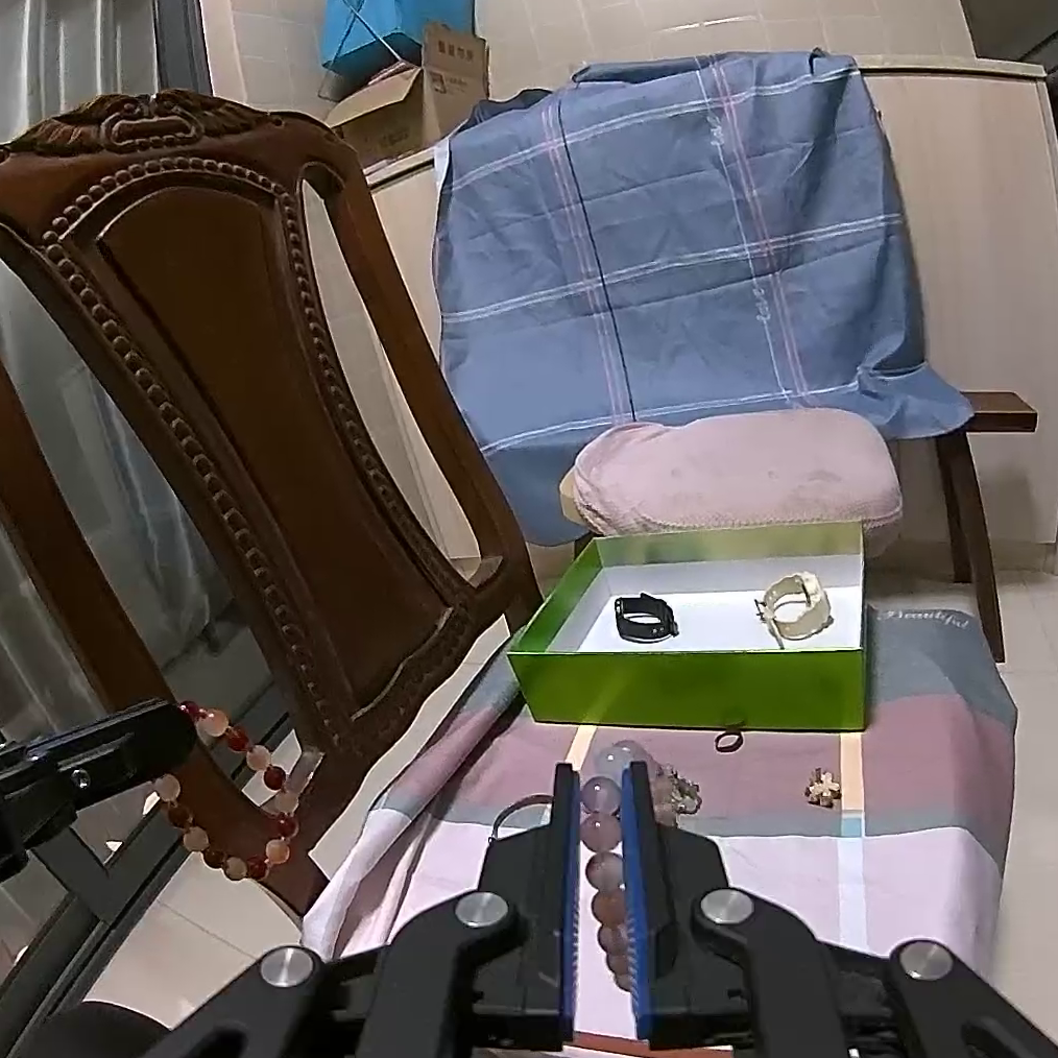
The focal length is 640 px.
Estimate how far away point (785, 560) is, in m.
0.592
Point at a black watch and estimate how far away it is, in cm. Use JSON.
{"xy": [647, 618], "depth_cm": 61.0}
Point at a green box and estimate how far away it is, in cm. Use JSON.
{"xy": [688, 680], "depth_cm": 45.5}
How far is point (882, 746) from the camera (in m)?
0.410
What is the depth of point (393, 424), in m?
1.506
